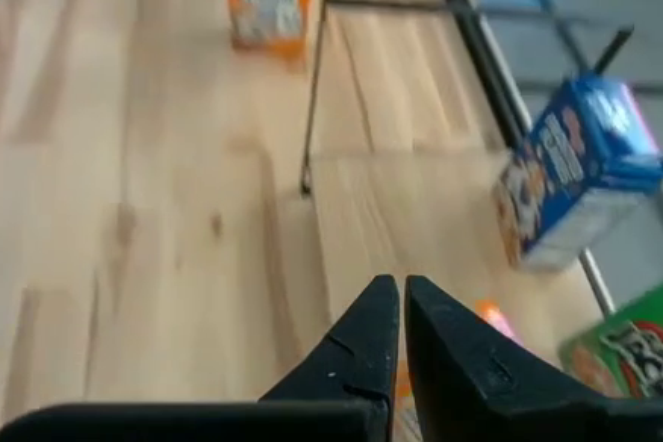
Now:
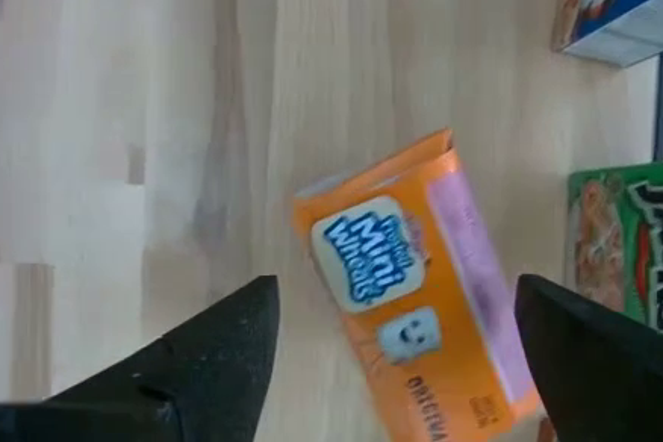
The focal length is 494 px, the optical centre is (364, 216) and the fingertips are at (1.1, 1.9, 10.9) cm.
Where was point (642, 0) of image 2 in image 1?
[553, 223]
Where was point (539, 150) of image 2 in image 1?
[533, 337]
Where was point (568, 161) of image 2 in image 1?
[552, 339]
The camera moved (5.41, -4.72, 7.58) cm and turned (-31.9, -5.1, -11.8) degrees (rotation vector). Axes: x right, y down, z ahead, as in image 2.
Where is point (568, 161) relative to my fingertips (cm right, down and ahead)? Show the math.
Same point in image 1: (552, 339)
Lens distortion: small
Corrected for the turn = (552, 339) rotated by (31.9, 5.1, 11.8) degrees = (603, 101)
Disparity in y = 101 - 161 = -60 px
Pixels from centre = 101 - 216 = -115 px
Depth = (focal length · move down - pixels from centre · move ahead) / disparity = (494 · (-4.72) - (-115) · 7.58) / (-60) = (-2331.68 - (-871.7)) / (-60) = -1459.98 / (-60) = 24.3 cm
Right of the camera = (x - centre x) · depth / focal length = (568 - 364) · 24.3 / 494 = 10.0 cm
Down from the camera = (y - centre y) · depth / focal length = (161 - 216) · 24.3 / 494 = -2.7 cm
From the fingertips = (right, down, depth) - fingertips = (10.0, -2.7, 24.3) - (1.1, 1.9, 10.9) = (8.9, -4.6, 13.4) cm
Between the fingers? no
